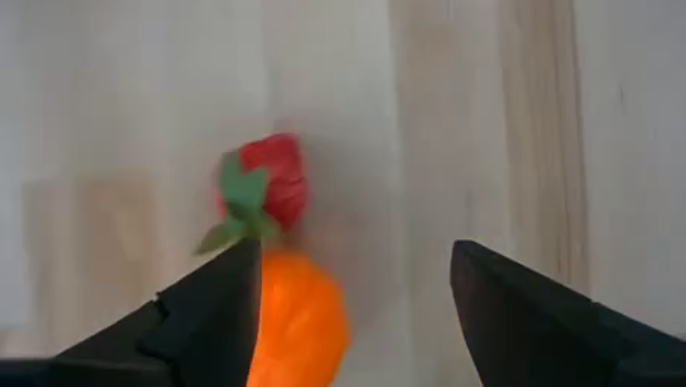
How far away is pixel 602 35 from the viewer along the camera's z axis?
203mm

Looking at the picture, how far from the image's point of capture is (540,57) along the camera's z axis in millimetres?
197

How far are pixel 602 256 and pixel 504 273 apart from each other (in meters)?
0.148

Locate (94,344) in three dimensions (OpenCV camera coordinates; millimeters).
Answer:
(-31, 19, 60)

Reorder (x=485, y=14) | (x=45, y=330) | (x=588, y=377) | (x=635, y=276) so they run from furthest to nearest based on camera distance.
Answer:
(x=635, y=276)
(x=485, y=14)
(x=45, y=330)
(x=588, y=377)

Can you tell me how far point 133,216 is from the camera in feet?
0.549

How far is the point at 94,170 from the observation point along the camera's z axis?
16.3 cm

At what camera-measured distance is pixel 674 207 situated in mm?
219

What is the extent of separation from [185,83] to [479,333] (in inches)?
4.98

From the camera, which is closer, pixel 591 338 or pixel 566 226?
pixel 591 338

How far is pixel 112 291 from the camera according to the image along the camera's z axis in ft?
0.551

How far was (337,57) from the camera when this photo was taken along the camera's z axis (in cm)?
17.8

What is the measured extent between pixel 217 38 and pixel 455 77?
0.091m

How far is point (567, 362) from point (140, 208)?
143mm

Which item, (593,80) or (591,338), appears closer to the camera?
(591,338)

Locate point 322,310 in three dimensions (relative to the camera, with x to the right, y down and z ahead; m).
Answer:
(-0.006, 0.035, 0.149)

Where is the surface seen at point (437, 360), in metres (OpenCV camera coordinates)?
(0.037, 0.066, 0.199)

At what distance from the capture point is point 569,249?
208 mm

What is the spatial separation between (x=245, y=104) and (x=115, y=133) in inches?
1.82

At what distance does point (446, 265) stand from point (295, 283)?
0.074 meters

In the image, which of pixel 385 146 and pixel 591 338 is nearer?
pixel 591 338

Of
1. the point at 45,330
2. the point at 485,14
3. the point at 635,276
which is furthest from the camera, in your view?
the point at 635,276

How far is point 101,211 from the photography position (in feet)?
0.540
